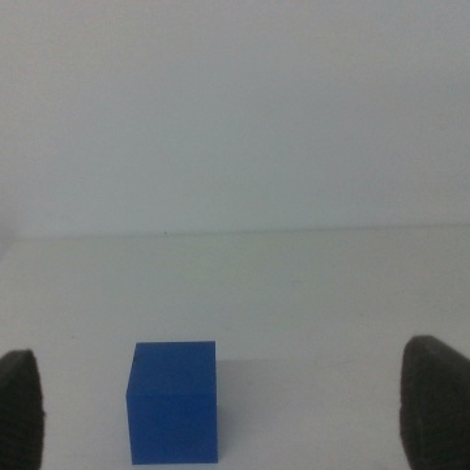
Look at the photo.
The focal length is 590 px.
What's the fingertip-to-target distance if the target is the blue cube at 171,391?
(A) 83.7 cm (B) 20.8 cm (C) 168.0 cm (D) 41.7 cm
B
